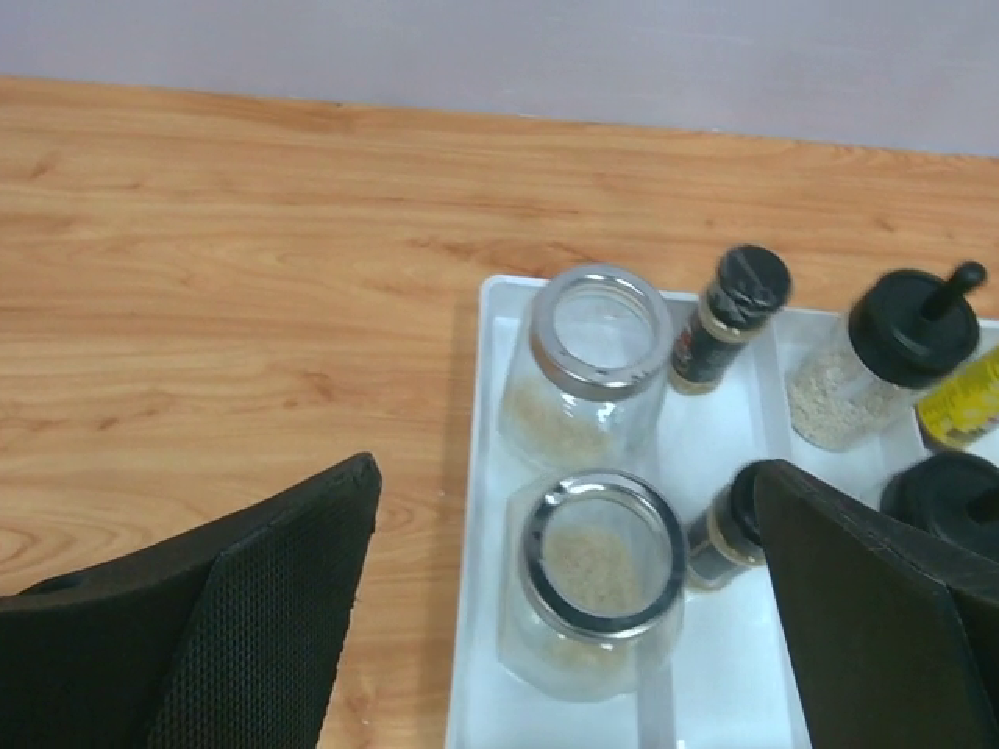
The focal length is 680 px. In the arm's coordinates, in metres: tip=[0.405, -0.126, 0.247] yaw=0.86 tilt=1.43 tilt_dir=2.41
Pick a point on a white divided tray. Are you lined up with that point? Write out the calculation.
White divided tray: at (717, 702)
Where the gripper would land if lowered straight down: (504, 634)
Gap right in the picture ≈ 0.114 m
Gap up in the picture ≈ -0.022 m
Picture right, in the arm's axes = (cos(yaw), sin(yaw)) = (cos(0.86), sin(0.86)) = (0.652, 0.758)
Picture up, in the arm's axes = (-sin(yaw), cos(yaw)) = (-0.758, 0.652)
Move = gap right * picture right + gap up * picture up = 0.114 * (0.652, 0.758) + (-0.022) * (-0.758, 0.652) = (0.091, 0.072) m
Goal = tip + move = (0.405, -0.126) + (0.091, 0.072) = (0.496, -0.054) m
Distance to move = sqrt(0.091^2 + 0.072^2) = 0.116 m
Lined up (within 0.02 m)? 0.116 >= 0.02, so no
